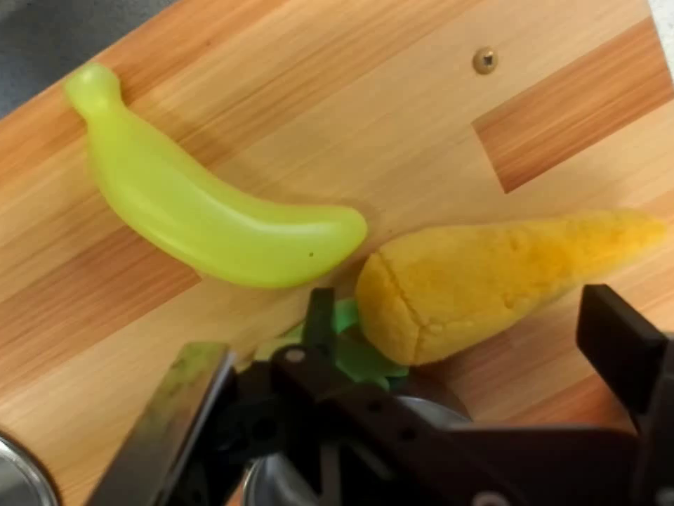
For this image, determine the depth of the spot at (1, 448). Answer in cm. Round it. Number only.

22

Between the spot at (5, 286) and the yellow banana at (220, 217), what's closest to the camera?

yellow banana at (220, 217)

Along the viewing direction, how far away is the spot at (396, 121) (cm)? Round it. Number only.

17

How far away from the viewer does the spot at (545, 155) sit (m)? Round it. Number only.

0.18

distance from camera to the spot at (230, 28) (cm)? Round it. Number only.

16

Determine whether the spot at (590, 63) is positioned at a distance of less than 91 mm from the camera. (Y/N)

N.

